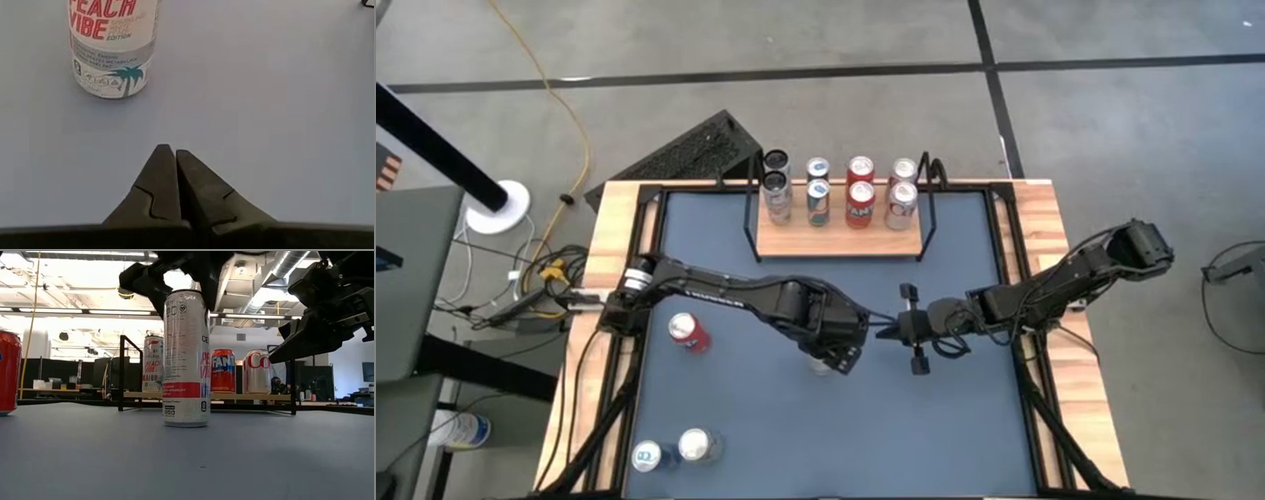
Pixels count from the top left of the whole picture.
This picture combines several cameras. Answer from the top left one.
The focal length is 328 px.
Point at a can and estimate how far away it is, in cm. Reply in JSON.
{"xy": [113, 7], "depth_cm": 16.9}
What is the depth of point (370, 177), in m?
0.22
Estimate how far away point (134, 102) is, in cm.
23.4
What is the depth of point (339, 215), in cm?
19.7
